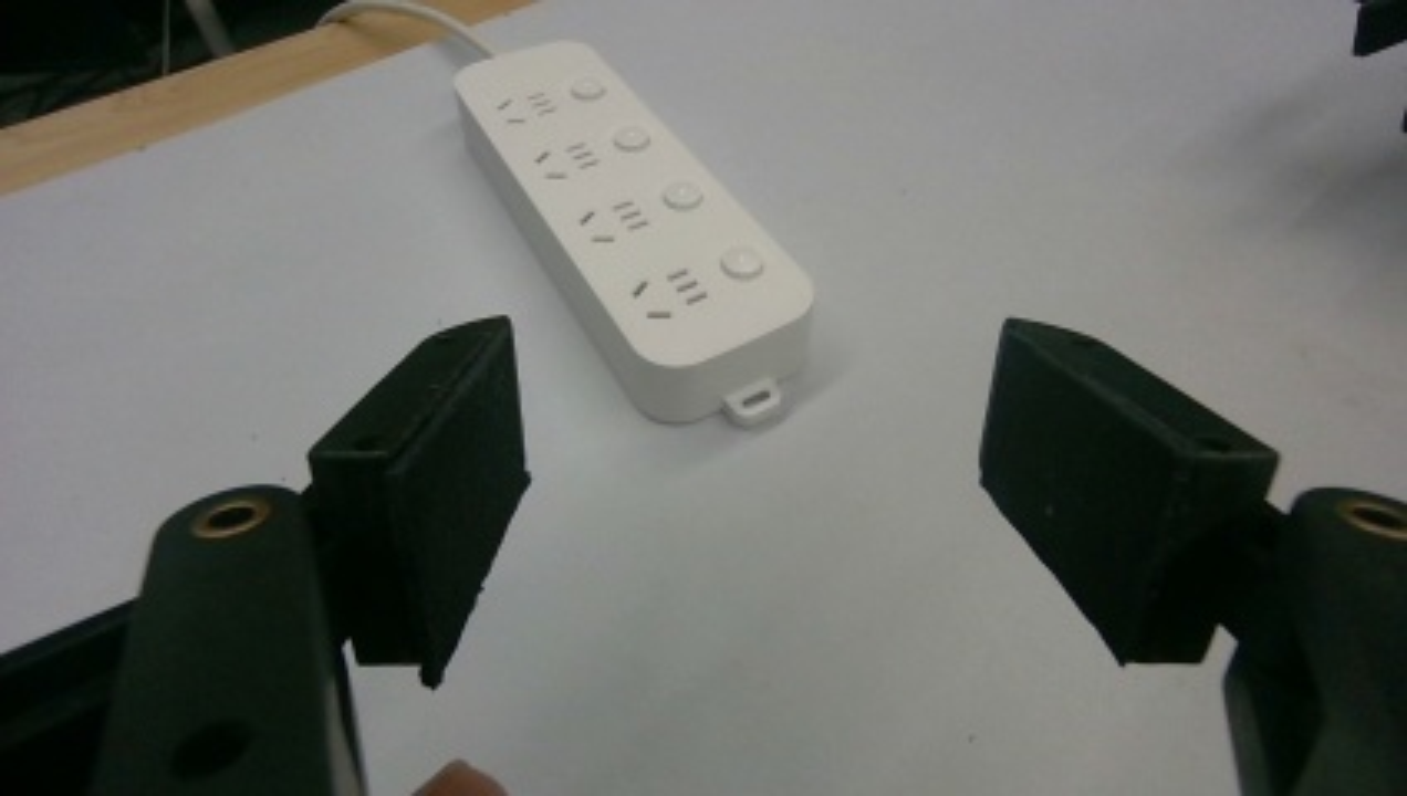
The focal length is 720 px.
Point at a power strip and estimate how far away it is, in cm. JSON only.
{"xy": [691, 296], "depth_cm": 24.4}
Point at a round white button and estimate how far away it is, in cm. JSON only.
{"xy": [632, 140], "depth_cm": 29.3}
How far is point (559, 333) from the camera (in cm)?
27.6
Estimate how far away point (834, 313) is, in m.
0.284
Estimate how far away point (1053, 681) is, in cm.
20.0
